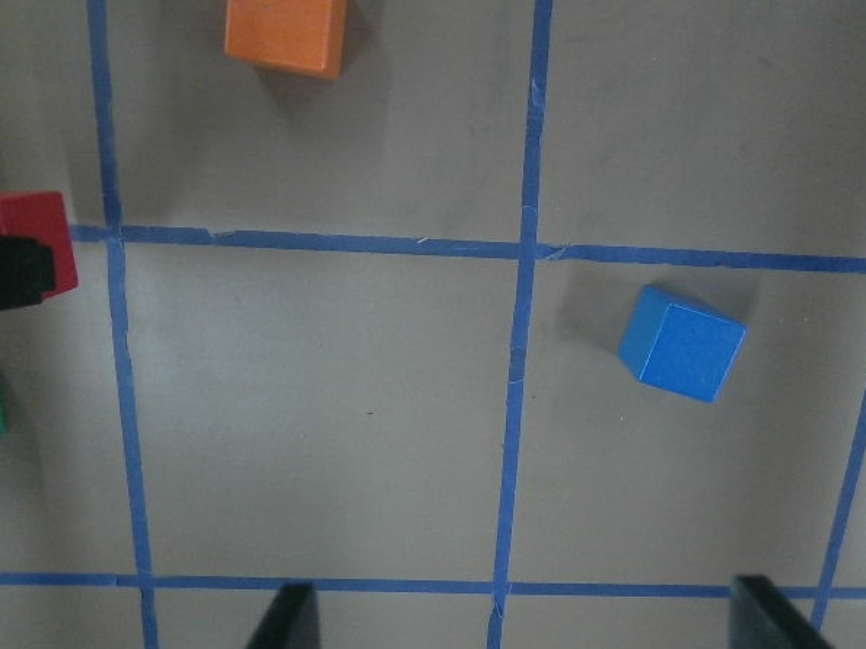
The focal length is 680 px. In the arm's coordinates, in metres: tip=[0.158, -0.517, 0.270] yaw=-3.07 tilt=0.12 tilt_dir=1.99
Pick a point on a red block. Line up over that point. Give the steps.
Red block: at (31, 215)
Going straight down, the gripper lands at: (470, 345)
Error right in the picture: about -0.210 m
Error up in the picture: about 0.087 m
Picture right, in the arm's axes = (cos(yaw), sin(yaw)) = (cos(-3.07), sin(-3.07)) = (-0.997, -0.072)
Picture up, in the arm's axes = (-sin(yaw), cos(yaw)) = (0.072, -0.997)
Move = error right * picture right + error up * picture up = -0.210 * (-0.997, -0.072) + 0.087 * (0.072, -0.997) = (0.216, -0.072) m
Goal = tip + move = (0.158, -0.517) + (0.216, -0.072) = (0.374, -0.589) m
Length of the move = sqrt(0.216^2 + (-0.072)^2) = 0.228 m
Already lined up (within 0.02 m)? 0.228 >= 0.02, so no
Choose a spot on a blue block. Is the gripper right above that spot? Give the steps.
Blue block: at (678, 346)
Going straight down, the gripper lands at: (470, 345)
Error right in the picture: about 0.114 m
Error up in the picture: about 0.008 m
Picture right, in the arm's axes = (cos(yaw), sin(yaw)) = (cos(-3.07), sin(-3.07)) = (-0.997, -0.072)
Picture up, in the arm's axes = (-sin(yaw), cos(yaw)) = (0.072, -0.997)
Move = error right * picture right + error up * picture up = 0.114 * (-0.997, -0.072) + 0.008 * (0.072, -0.997) = (-0.113, -0.016) m
Goal = tip + move = (0.158, -0.517) + (-0.113, -0.016) = (0.045, -0.533) m
Length of the move = sqrt((-0.113)^2 + (-0.016)^2) = 0.114 m
Lined up (within 0.02 m)? 0.114 >= 0.02, so no
